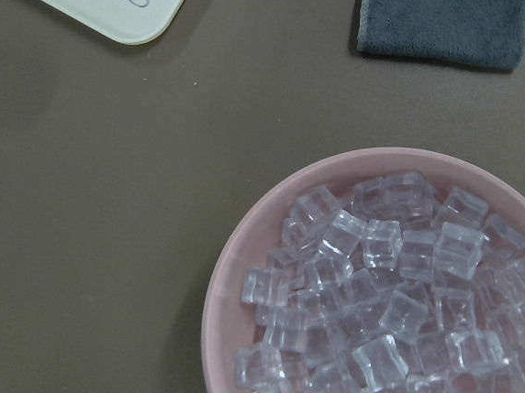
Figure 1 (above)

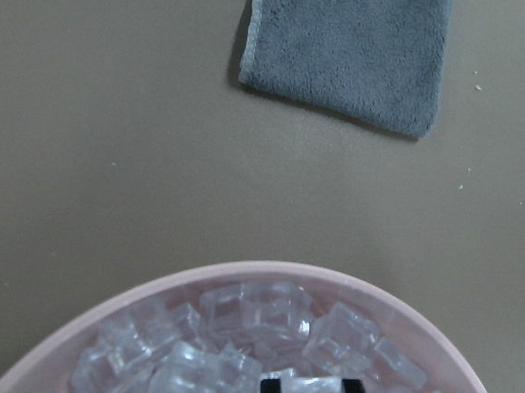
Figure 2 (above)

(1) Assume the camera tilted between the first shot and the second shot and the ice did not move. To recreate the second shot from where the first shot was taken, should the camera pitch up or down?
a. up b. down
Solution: a. up
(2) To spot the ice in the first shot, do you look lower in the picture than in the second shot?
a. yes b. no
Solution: b. no
